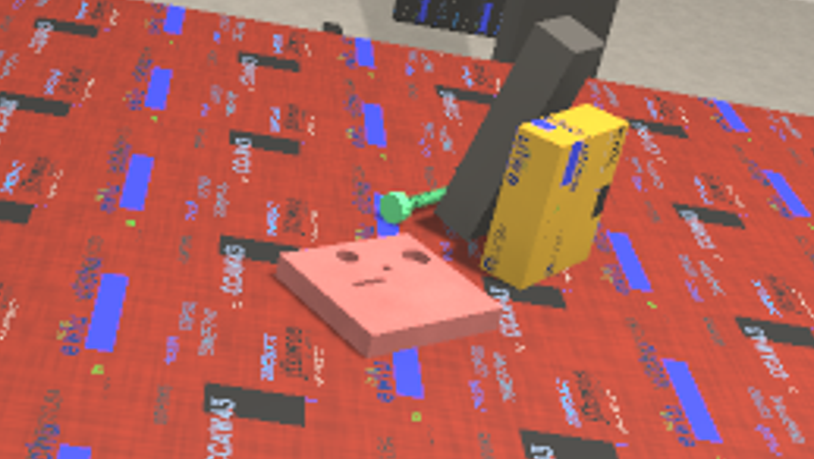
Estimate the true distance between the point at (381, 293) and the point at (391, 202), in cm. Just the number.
14.8
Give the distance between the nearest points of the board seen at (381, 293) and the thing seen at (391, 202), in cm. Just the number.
4.0
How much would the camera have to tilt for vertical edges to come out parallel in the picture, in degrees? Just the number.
26
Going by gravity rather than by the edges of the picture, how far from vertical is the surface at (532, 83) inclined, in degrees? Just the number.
1
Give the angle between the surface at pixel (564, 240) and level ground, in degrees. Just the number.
90
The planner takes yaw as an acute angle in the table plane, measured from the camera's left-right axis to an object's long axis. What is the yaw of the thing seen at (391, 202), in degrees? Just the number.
48
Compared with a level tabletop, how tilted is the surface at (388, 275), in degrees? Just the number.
1
